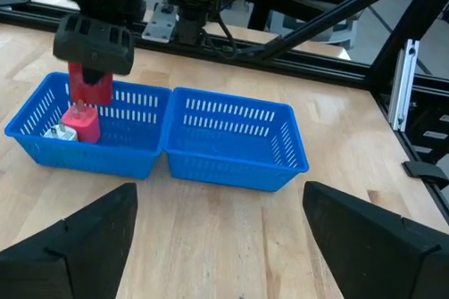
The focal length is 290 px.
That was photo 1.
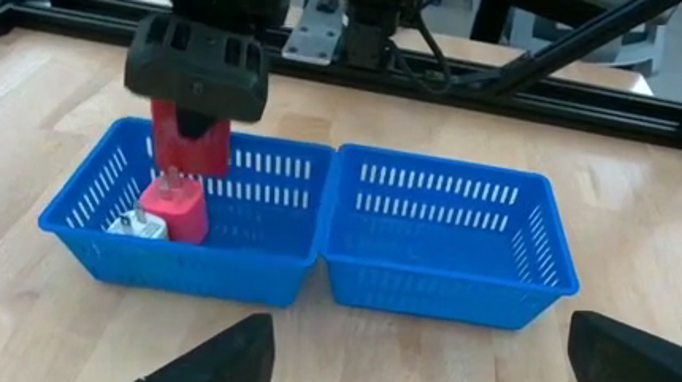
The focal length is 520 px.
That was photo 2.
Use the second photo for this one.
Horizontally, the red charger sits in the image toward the left.
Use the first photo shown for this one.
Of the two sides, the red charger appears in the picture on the left.
